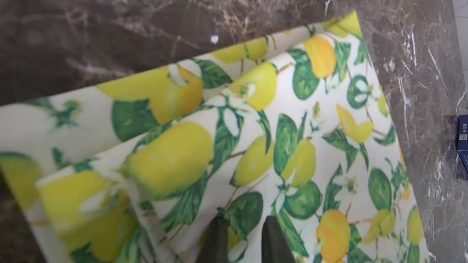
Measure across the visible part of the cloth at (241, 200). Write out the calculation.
Physical size ≈ 18.8 cm
Edges: (44, 253), (402, 157)
Apparent size = sqrt((402 - 44)^2 + (253 - 157)^2) = 371 px
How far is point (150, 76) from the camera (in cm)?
9.0
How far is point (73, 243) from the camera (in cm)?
6.9
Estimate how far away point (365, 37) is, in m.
0.203
